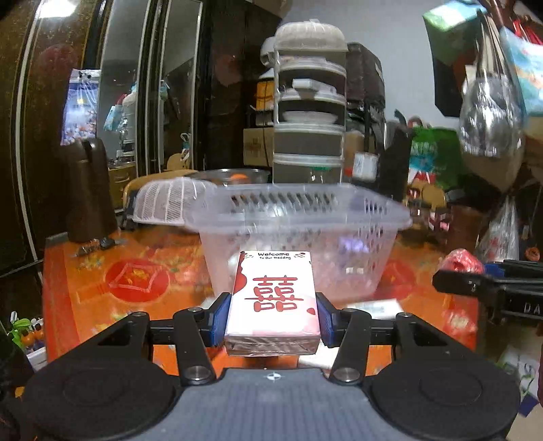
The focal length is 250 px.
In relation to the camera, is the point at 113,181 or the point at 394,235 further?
the point at 113,181

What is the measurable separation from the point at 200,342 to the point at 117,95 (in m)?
2.869

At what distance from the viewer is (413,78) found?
1.041 metres

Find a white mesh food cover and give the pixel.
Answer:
(169,201)

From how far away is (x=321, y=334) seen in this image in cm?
11.5

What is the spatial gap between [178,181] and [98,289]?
27.3 cm

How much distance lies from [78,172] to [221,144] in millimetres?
1009

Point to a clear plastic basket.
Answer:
(299, 217)

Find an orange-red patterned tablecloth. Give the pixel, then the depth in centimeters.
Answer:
[135, 271], 40.4 centimeters

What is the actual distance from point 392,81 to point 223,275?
4.857 feet

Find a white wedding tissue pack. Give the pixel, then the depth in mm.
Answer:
(274, 299), 135 mm

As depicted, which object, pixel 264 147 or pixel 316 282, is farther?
pixel 264 147

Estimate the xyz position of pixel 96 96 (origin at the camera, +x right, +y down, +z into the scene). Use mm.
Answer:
(-733, -600, 735)

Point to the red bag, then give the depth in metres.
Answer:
[463,261], 0.160 metres

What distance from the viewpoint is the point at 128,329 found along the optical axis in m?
0.081

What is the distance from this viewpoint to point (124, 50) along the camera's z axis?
173.4 cm

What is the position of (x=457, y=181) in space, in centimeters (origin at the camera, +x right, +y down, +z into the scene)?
(87.6, -27.6, 92.8)

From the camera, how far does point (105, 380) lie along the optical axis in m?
0.048

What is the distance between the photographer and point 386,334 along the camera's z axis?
0.090 metres

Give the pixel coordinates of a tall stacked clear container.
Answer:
(309, 101)

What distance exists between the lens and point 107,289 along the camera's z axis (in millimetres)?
341

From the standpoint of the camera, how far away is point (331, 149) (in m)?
0.725
